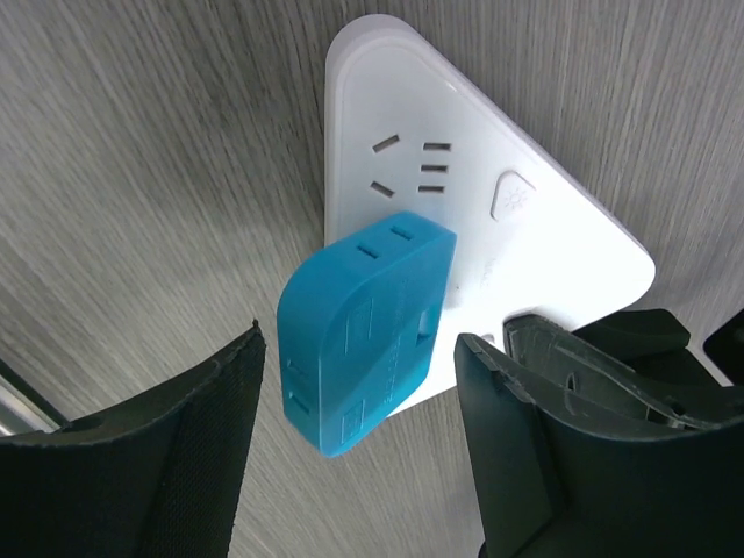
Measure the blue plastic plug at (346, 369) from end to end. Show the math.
Real size ≈ 6.7 cm
Opposite edges: (328, 456), (378, 222)
Apparent size = √((378 − 328)² + (456 − 222)²) = 239 px
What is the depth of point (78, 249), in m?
0.154
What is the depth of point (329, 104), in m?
0.118
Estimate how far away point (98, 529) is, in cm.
5.9
